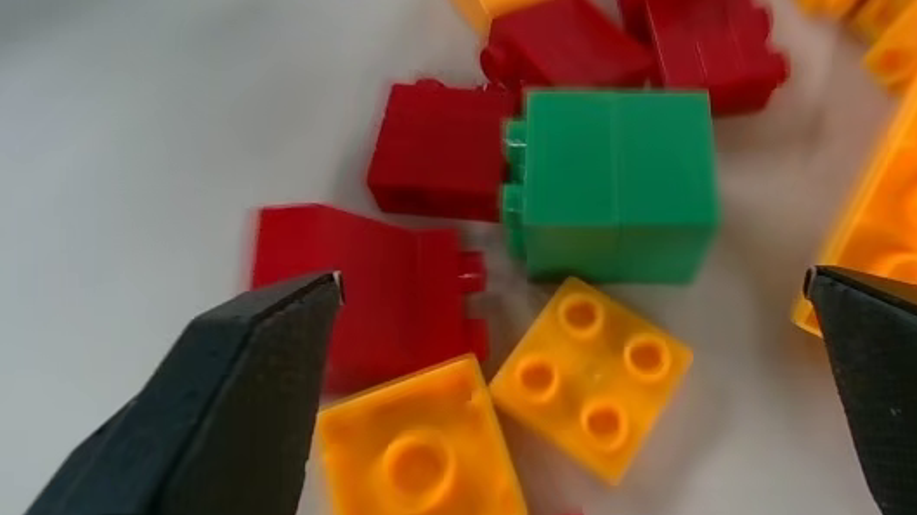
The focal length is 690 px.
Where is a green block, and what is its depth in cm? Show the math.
Position in the image: (611, 181)
Endpoints: (503, 185), (716, 187)
Size in pixels = sqrt((716 - 503)^2 + (187 - 185)^2) = 213 px
Physical size: about 4.0 cm
Distance from the camera = focal length * physical size / size in pixels = 690 * 4.0 / 213 = 13.0 cm
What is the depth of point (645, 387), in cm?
12.6
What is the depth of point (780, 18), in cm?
17.8
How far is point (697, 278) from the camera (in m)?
0.147
